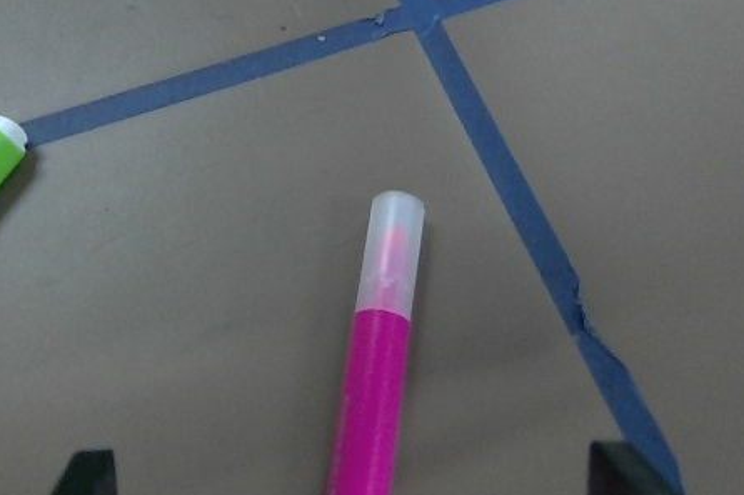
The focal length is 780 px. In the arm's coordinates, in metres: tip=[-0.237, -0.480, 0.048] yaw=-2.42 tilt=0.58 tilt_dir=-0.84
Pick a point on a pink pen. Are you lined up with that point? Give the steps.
Pink pen: at (366, 440)
Where the gripper would land: (341, 485)
Gap right in the picture ≈ 0.007 m
Gap up in the picture ≈ 0.011 m
Picture right, in the arm's axes = (cos(yaw), sin(yaw)) = (cos(-2.42), sin(-2.42)) = (-0.751, -0.661)
Picture up, in the arm's axes = (-sin(yaw), cos(yaw)) = (0.661, -0.751)
Move = gap right · picture right + gap up · picture up = 0.007 · (-0.751, -0.661) + 0.011 · (0.661, -0.751) = (0.002, -0.013) m
Target = tip + move = (-0.237, -0.480) + (0.002, -0.013) = (-0.235, -0.493) m
Length of the move = √(0.002² + (-0.013)²) = 0.013 m
Lined up (within 0.02 m)? 0.013 < 0.02, so yes
